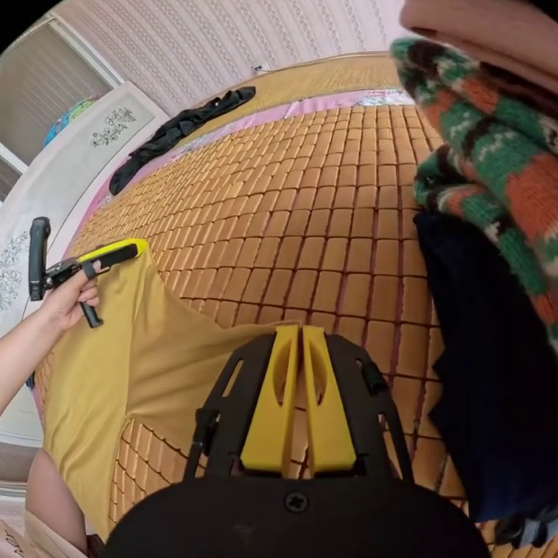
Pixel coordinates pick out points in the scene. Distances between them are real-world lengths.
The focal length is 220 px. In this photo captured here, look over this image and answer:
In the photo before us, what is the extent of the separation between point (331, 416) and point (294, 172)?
0.308m

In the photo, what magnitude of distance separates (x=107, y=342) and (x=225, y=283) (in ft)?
0.791

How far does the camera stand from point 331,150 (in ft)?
0.994

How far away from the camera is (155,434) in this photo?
0.188 m

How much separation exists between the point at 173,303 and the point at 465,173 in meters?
0.332

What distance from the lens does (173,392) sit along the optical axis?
7.90 inches

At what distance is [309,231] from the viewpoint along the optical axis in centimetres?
23.4

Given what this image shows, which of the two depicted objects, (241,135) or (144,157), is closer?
(241,135)

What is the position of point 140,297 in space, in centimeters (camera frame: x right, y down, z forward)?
(-21.1, 1.9, 30.7)

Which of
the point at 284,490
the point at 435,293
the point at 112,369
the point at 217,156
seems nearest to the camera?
the point at 284,490

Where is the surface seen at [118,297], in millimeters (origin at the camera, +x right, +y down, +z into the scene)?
(-277, 18, 333)

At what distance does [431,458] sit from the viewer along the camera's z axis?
93mm

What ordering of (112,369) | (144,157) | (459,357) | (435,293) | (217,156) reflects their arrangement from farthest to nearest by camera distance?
1. (144,157)
2. (217,156)
3. (112,369)
4. (435,293)
5. (459,357)

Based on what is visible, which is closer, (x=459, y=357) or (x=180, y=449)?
(x=459, y=357)

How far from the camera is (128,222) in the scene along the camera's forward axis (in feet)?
1.745

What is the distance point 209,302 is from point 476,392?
251 mm

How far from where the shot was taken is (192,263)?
0.292 meters

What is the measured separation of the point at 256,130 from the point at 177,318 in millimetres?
444

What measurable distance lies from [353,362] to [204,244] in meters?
0.265

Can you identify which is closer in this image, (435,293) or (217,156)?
(435,293)

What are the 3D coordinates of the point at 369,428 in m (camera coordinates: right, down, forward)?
(0.029, 0.046, 0.056)

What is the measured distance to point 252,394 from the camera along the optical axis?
2.85 inches

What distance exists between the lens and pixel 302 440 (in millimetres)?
136
